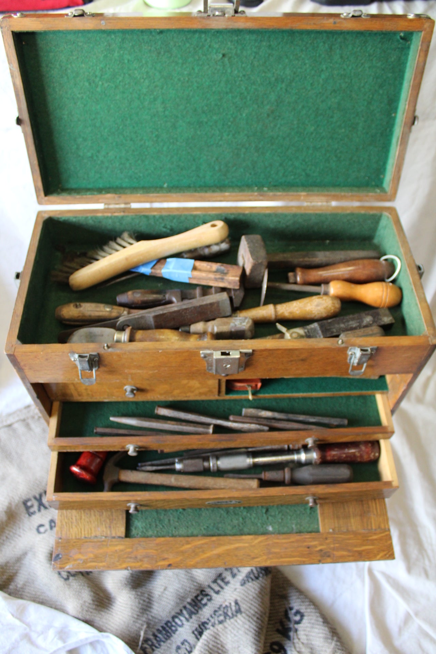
I want to know how far the screwdriver at pixel column 276, row 458 is from the camera. (in inches) Digits only. 39.0
Need the screwdriver at pixel column 276, row 458's length. (in inches) Digits only. 10.6
What is the maximum extent of the wooden brush at pixel column 117, row 246 in inches? Digits only. 8.2
What's the distance between the wooden brush at pixel column 117, row 246 and the screwdriver at pixel column 276, row 458 in inches? Digits only. 12.0
